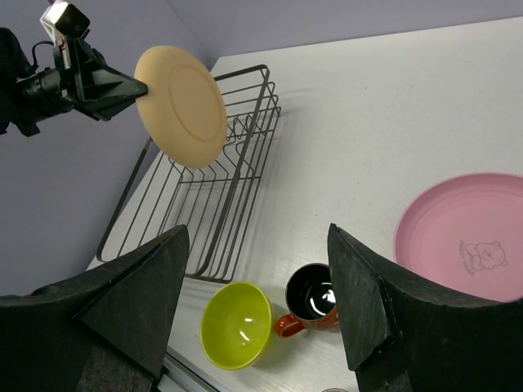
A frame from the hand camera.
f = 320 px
To reach the green bowl at x=237, y=320, the pink plate at x=458, y=238 would have to move horizontally in the image, toward the left.
the on-screen vertical direction for getting the pink plate at x=458, y=238 to the green bowl at x=237, y=320 is down
The correct sideways move for the gripper to line up with the mug at x=309, y=294 is to the right.
